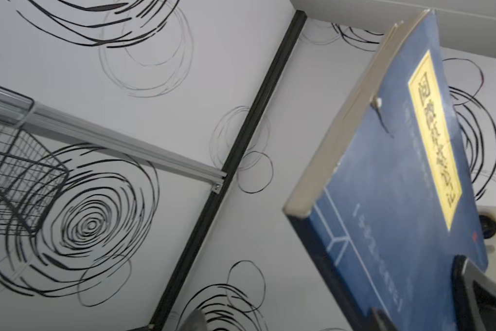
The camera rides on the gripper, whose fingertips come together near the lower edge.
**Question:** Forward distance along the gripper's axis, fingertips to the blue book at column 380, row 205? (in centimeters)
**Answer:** roughly 2.6 cm

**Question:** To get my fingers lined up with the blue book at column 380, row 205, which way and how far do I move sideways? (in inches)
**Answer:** right 1.3 in

